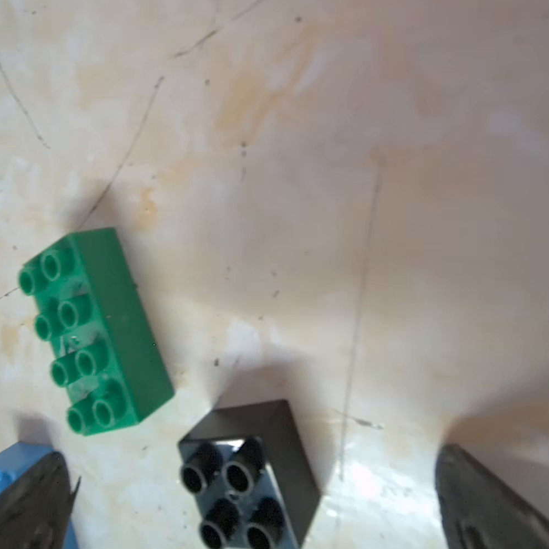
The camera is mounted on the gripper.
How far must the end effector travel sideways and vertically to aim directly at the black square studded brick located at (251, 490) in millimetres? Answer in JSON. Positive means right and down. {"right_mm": -1, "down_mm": 7}
